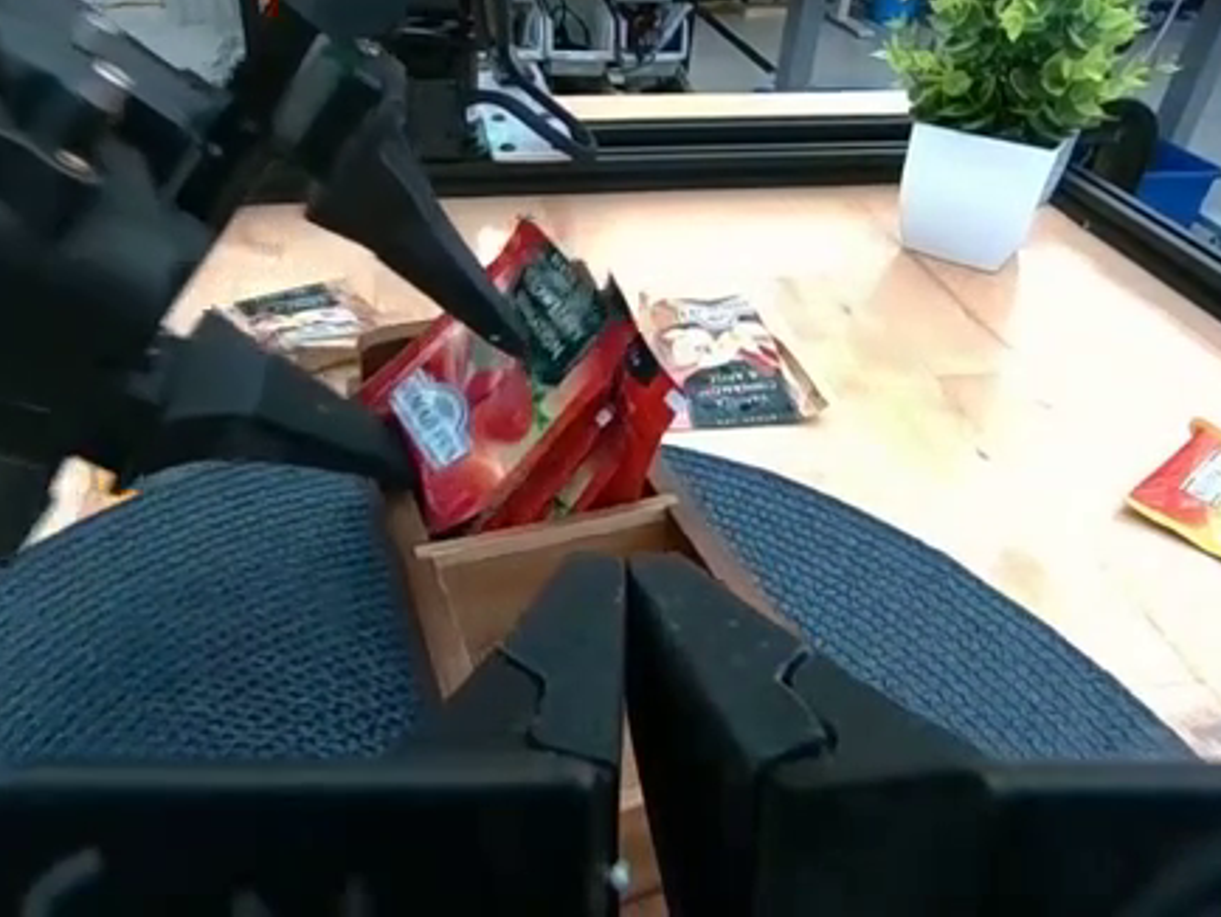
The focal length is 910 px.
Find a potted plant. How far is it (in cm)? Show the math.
Location: (1017, 60)
Edge pixels: (933, 10), (1087, 129)
Span in the image = √((1087 - 933)² + (129 - 10)²) = 195 px
Actual span ≈ 8.7 cm
Depth = focal length × actual span / span in the image = 910 × 8.7 / 195 = 40.6 cm
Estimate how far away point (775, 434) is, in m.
0.346
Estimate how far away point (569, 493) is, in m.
0.238
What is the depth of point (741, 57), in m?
3.247
